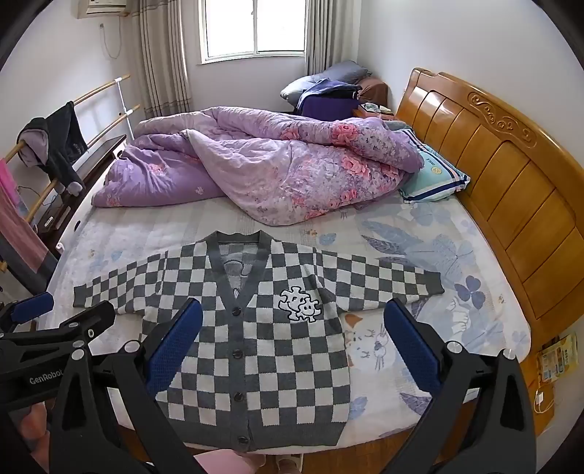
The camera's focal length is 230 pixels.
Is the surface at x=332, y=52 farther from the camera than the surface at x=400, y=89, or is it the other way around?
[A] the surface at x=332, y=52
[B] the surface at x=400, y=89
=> A
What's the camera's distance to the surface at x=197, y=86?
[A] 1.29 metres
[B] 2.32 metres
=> B
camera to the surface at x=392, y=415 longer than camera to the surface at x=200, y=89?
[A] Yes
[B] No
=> B
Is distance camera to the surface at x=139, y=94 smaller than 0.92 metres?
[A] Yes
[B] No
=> B
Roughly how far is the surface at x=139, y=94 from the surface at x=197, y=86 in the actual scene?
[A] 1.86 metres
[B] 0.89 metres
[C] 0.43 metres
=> B
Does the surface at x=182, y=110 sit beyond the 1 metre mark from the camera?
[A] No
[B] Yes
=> B
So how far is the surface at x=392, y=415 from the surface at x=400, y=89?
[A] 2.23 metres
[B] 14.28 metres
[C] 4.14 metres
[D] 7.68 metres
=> A
